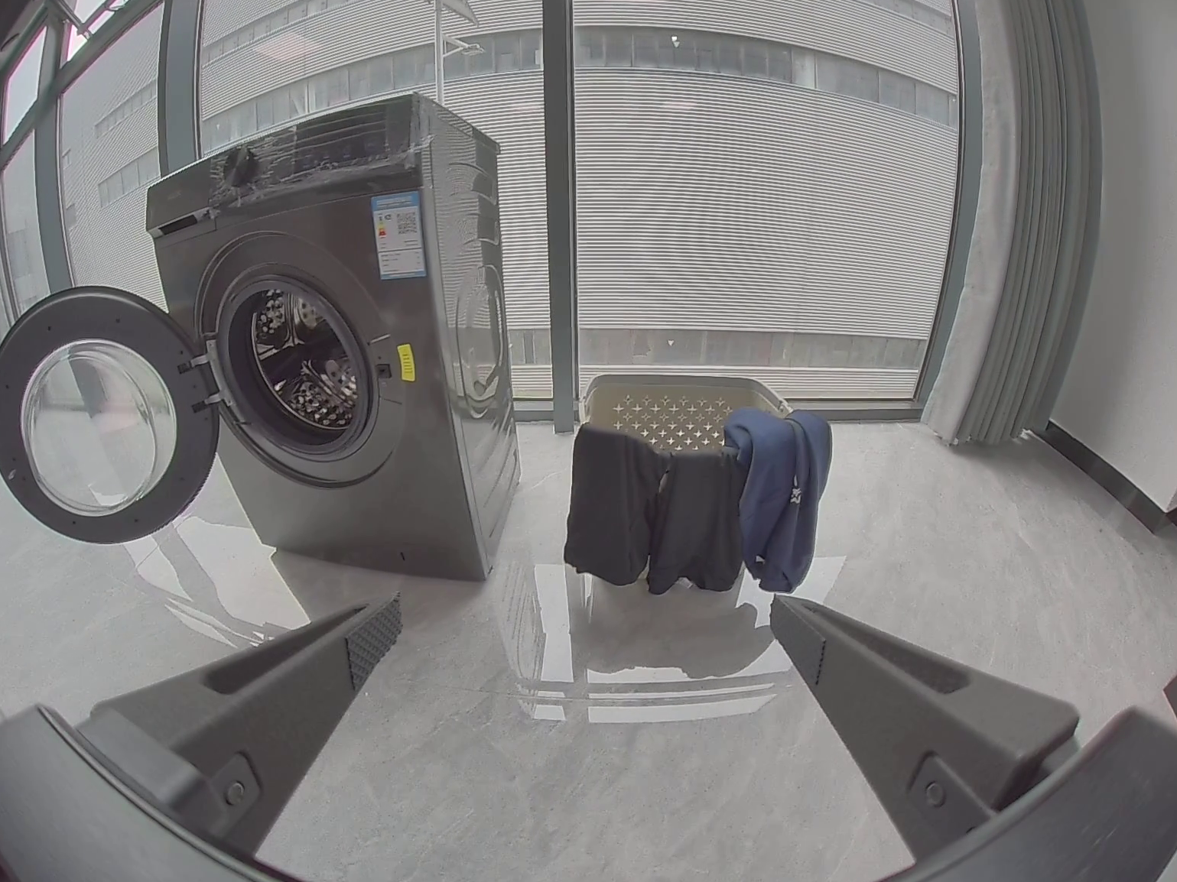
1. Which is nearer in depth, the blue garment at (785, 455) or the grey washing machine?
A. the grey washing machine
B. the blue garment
A
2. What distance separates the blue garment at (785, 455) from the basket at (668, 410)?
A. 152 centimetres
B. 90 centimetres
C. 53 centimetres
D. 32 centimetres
D
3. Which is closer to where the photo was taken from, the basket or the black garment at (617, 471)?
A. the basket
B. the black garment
B
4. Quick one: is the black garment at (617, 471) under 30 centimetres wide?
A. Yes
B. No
A
